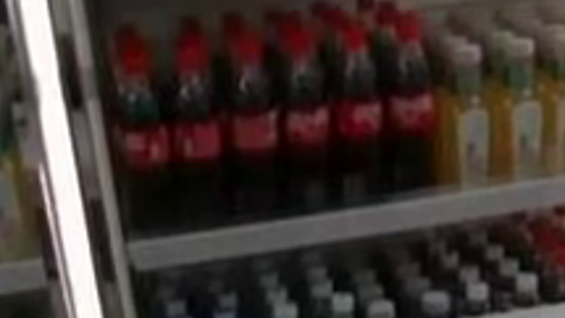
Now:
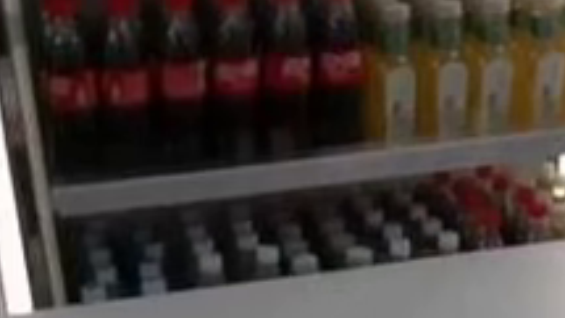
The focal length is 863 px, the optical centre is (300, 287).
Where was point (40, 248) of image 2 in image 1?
[117, 301]
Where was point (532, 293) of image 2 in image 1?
out of view
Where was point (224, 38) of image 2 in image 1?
[294, 87]
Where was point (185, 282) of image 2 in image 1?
out of view
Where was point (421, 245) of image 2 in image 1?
[499, 288]
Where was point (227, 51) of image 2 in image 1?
[298, 100]
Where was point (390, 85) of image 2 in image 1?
[462, 127]
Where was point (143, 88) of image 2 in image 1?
[215, 140]
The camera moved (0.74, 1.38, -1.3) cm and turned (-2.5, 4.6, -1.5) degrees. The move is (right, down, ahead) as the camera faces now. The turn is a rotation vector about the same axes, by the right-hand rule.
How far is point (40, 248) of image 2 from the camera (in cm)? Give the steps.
Match in image 1: (117, 301)
Lens distortion: small
With the camera's turn undone = (117, 301) rotated by (2.5, -4.6, 1.5) degrees = (43, 257)
Disparity in y = 257 - 248 = 9 px, too small to triangulate
Depth: about 106.2 cm
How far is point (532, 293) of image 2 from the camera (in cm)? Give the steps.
Match in image 1: out of view, so can't triangulate
Depth: about 63.2 cm
